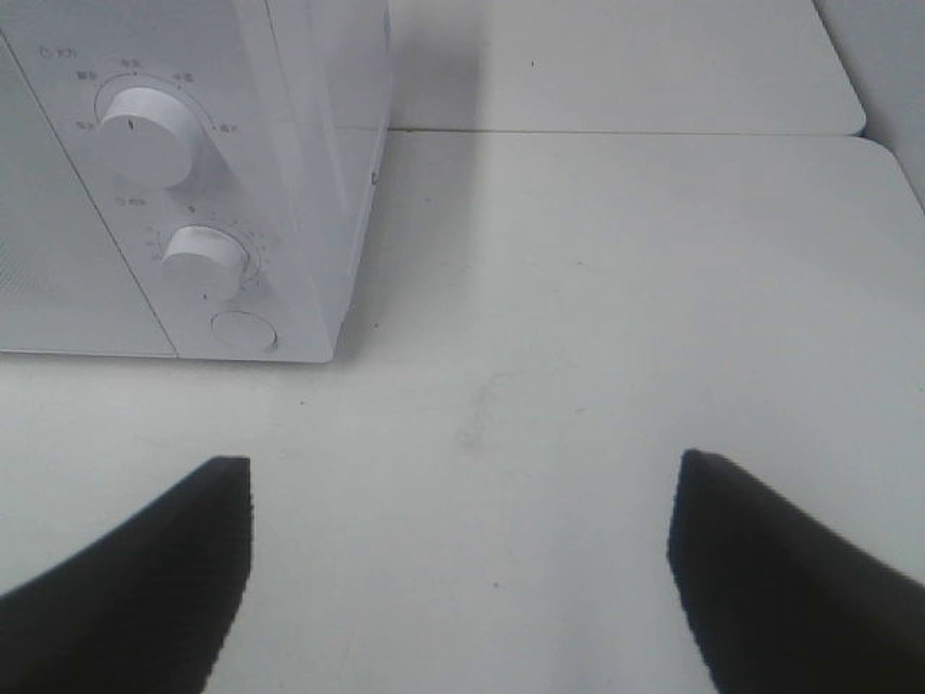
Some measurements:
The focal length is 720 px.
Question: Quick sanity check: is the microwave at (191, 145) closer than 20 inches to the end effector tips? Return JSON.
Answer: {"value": true}

